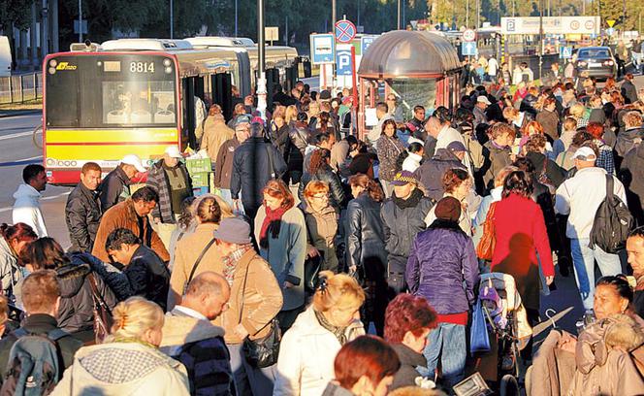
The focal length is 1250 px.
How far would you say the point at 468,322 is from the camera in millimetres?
9438

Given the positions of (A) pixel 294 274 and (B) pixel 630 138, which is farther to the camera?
(B) pixel 630 138

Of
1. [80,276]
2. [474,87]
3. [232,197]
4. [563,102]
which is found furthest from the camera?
[474,87]

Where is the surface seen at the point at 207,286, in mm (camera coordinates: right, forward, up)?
(-621, 6770, -480)

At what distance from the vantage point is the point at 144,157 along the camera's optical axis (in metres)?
21.2

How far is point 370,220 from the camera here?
10.9 meters

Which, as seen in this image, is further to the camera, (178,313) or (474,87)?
(474,87)

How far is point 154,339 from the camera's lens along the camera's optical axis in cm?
595

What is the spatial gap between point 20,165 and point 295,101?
22.1 ft

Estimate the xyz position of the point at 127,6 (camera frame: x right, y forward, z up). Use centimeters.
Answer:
(-1170, 7538, 1153)

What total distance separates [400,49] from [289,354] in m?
19.1

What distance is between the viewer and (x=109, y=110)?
70.3 ft

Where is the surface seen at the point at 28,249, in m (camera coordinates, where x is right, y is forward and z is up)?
(-1.92, 8.20, -0.34)

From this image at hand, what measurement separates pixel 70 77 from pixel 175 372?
16464mm

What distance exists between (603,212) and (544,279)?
4.75 feet

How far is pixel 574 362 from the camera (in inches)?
290

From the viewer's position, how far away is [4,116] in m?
49.7

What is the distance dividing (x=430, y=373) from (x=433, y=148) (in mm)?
8253

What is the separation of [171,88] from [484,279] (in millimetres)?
12838

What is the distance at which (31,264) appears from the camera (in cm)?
817

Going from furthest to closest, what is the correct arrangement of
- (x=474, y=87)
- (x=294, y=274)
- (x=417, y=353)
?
(x=474, y=87) → (x=294, y=274) → (x=417, y=353)

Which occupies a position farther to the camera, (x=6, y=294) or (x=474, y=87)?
(x=474, y=87)

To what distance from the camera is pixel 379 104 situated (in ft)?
69.5
